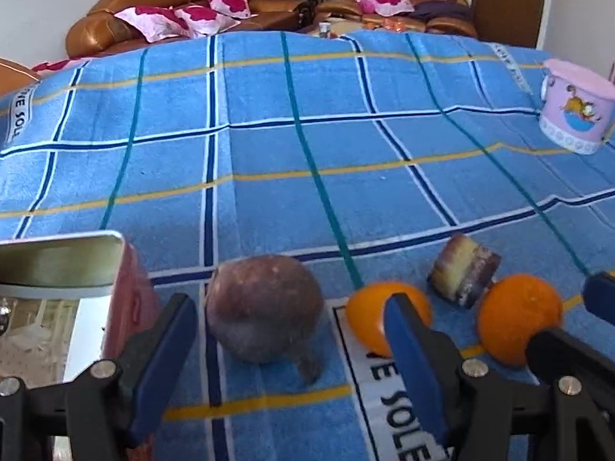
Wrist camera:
**Would carrying the blue checked cloth at (344, 156) to the dark purple fruit at (265, 304) move it farther from the camera or closer to the camera?**
closer

**In the robot's view, is the dark purple fruit at (265, 304) wider than 2.8 centimetres?**
yes

**To reach where the blue checked cloth at (344, 156) sits, must the metal tin at (100, 258) move closer to the camera or farther from the camera?**
farther

**To get the blue checked cloth at (344, 156) over to the metal tin at (100, 258), would it have to go right or left in the image?**
left

**When the metal tin at (100, 258) is moved to the dark purple fruit at (265, 304), does it go right or left in the photo?**
right

**If the dark purple fruit at (265, 304) were slid to the blue checked cloth at (344, 156), which way would it move in the image, down or up?**
up

**In the camera image, is the blue checked cloth at (344, 156) up or down from the metal tin at (100, 258)?**
up

